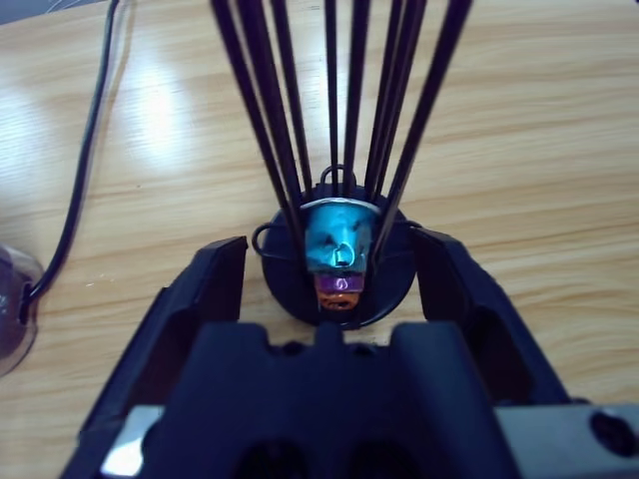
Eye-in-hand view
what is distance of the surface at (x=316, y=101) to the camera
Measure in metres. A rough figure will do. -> It's 0.27 metres away.
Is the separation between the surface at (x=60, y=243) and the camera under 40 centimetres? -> yes
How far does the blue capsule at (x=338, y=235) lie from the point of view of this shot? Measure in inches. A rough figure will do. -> It's about 4 inches away.
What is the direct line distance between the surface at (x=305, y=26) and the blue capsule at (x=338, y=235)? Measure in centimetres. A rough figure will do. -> approx 30 centimetres
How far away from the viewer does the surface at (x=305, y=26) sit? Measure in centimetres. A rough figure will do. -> The camera is 30 centimetres from the surface at (x=305, y=26).
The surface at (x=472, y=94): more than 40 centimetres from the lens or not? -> no
